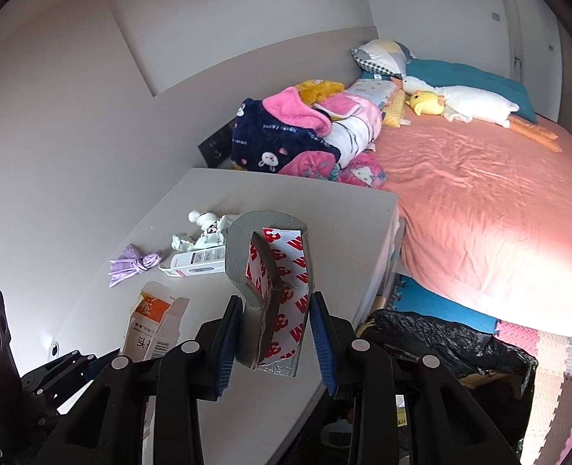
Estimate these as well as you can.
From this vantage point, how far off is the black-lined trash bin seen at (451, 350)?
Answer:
I'd say 25.8 cm.
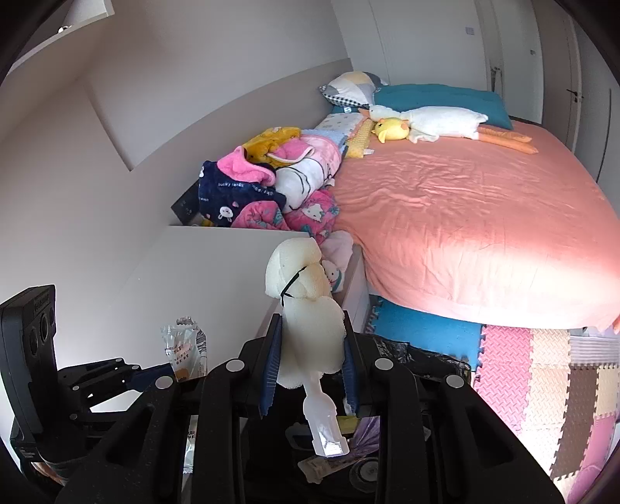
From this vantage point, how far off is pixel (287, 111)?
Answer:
I'd say 111.7 cm.
